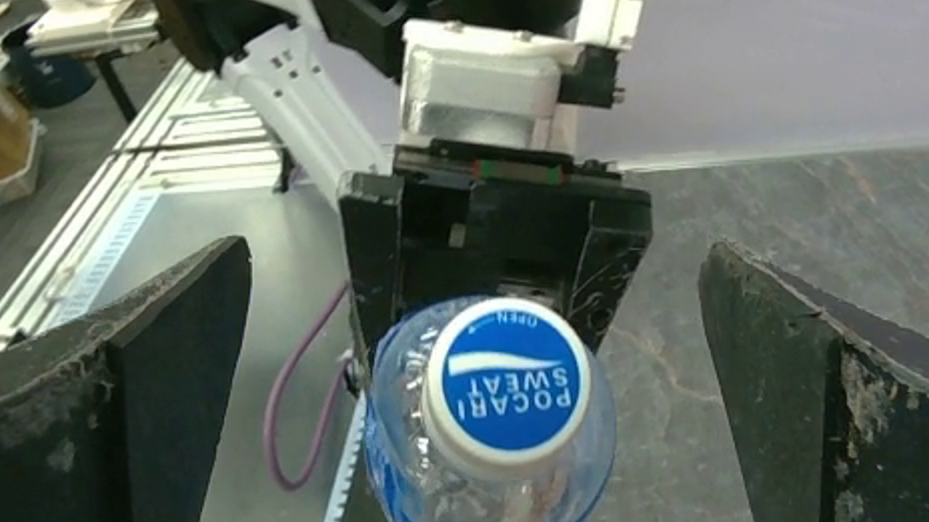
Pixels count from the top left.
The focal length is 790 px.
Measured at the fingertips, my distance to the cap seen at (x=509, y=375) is 0.9 inches.
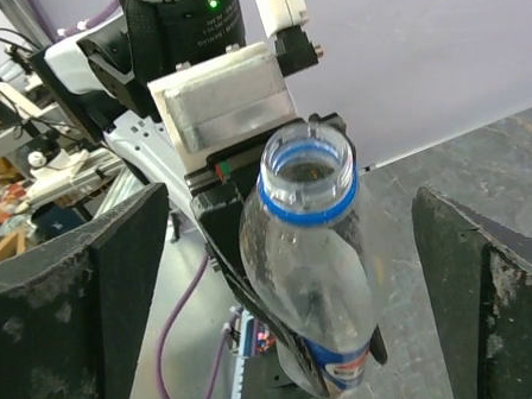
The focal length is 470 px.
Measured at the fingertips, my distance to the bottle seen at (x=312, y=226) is 0.7 inches.
